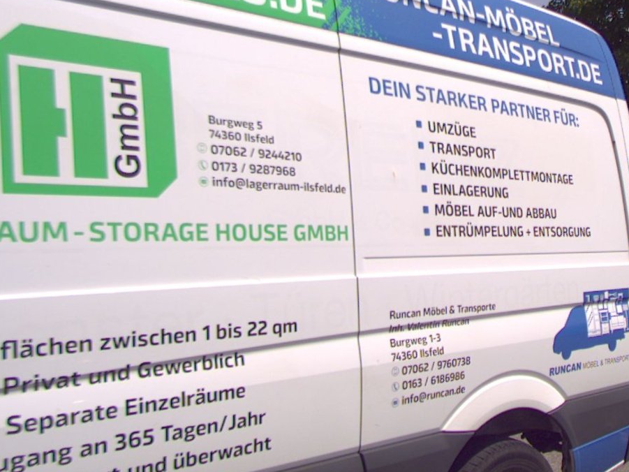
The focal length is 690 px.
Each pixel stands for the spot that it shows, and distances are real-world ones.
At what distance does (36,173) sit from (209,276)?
0.53 meters

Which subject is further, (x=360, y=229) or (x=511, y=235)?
(x=511, y=235)

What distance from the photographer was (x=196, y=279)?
2.15 meters

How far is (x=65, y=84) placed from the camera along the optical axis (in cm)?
201

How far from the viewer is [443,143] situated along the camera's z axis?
2704 mm

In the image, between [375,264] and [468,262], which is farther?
[468,262]

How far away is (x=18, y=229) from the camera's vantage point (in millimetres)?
1938

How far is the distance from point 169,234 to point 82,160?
29 centimetres

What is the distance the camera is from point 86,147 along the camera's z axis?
2046 millimetres

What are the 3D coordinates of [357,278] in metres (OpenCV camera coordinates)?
(0.16, 0.14, 2.43)

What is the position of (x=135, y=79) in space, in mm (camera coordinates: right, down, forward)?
(-501, -433, 2140)

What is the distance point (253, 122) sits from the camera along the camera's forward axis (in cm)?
229

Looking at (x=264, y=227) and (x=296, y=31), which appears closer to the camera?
(x=264, y=227)

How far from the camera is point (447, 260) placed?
263cm

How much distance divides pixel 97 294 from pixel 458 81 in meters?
1.59

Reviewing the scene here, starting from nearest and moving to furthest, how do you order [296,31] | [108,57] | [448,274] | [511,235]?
[108,57], [296,31], [448,274], [511,235]

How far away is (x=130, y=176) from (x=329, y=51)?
0.82 m

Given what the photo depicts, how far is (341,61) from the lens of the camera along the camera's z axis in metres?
2.48

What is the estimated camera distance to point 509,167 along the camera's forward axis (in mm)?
2814

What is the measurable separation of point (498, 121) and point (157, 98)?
141 cm

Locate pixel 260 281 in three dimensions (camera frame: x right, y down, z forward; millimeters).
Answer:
(-157, 135, 2232)

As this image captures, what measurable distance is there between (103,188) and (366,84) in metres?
0.99

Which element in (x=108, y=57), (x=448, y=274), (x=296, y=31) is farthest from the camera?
(x=448, y=274)
